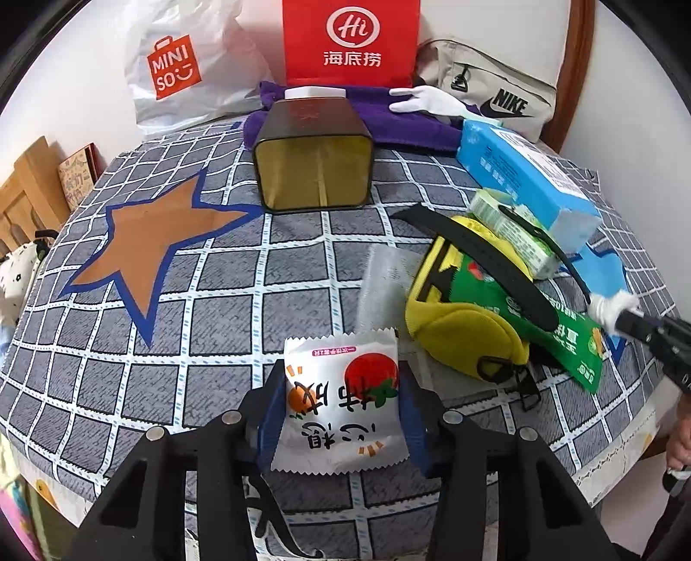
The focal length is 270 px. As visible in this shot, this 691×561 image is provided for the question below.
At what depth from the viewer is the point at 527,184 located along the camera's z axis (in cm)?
16.4

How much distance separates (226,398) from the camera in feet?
0.371

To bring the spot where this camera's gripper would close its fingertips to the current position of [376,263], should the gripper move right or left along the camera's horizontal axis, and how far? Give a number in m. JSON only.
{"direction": "right", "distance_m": 0.022}

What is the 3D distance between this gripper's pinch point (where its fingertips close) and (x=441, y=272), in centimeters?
7.4

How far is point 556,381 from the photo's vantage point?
0.122 meters

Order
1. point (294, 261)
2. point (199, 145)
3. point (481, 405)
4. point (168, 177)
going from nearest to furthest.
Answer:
point (481, 405) < point (294, 261) < point (168, 177) < point (199, 145)

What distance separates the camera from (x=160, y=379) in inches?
4.49

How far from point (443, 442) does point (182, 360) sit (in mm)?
129

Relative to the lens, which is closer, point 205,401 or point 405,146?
point 205,401

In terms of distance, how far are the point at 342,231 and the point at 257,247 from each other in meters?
0.058

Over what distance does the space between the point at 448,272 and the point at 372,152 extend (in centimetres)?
9.3

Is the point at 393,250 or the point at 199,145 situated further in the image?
the point at 199,145

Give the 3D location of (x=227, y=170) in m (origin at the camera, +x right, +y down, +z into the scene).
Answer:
(-0.112, -0.128, 0.223)

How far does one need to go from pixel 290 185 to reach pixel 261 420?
0.154 meters

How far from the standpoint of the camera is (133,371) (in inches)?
4.51

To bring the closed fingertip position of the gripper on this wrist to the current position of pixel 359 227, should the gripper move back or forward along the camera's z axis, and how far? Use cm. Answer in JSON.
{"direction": "forward", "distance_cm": 5.1}

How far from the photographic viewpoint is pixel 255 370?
0.122 meters

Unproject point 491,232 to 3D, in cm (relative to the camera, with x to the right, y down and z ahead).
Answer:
(9.9, -4.5, 15.2)

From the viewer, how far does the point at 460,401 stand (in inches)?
4.65

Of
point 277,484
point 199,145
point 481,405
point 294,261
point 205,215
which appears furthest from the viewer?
point 199,145

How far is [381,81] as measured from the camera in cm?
34.6

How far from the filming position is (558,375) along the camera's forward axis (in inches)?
4.87

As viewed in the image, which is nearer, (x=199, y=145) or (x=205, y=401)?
(x=205, y=401)

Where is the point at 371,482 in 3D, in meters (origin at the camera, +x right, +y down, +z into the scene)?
(0.013, 0.078, 0.094)

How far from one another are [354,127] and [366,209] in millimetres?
64

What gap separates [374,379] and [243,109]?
1.465 ft

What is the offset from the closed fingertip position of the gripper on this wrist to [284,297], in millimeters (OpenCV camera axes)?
(-31, -36, 14)
